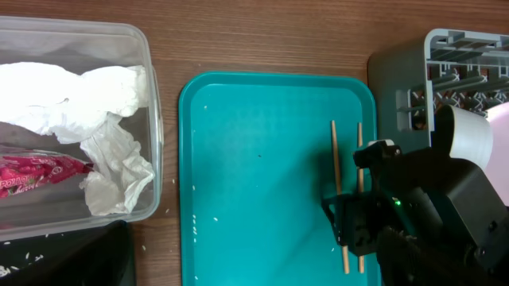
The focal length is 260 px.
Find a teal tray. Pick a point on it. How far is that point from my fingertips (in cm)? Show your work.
Where the fingertips would meet: at (252, 235), depth ~ 9.5 cm
Teal tray: at (255, 116), depth ~ 37.9 cm
Ahead = object depth - fingertip depth = 37.9 - 9.5 = 28.4 cm
Right of the fingertips ~ 0.1 cm
Down from the fingertips ~ -7.4 cm
Straight-line distance = sqrt(ahead**2 + right**2 + down**2) = sqrt(28.4**2 + 0.1**2 + (-7.4)**2) = 29.3 cm
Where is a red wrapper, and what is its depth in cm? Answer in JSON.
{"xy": [33, 168], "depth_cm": 24.2}
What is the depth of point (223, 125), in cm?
36.7
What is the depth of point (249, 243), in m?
0.371
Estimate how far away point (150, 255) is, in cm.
33.9
